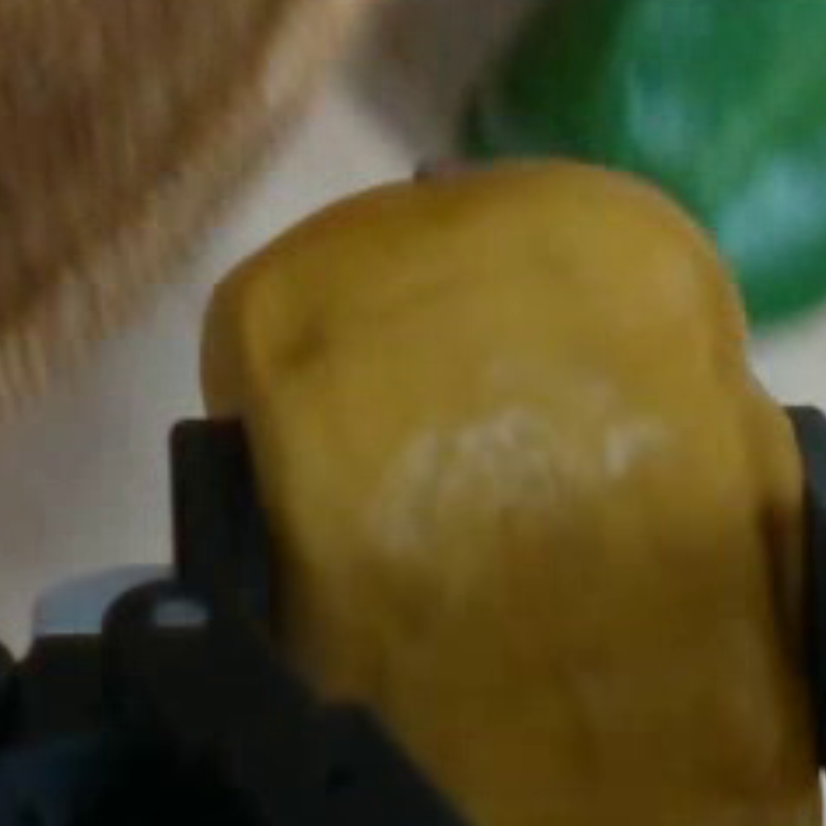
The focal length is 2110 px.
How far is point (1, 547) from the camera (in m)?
0.318
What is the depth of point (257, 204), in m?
0.327
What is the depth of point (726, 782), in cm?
16.7
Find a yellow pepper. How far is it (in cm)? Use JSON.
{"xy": [530, 491], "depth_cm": 17.0}
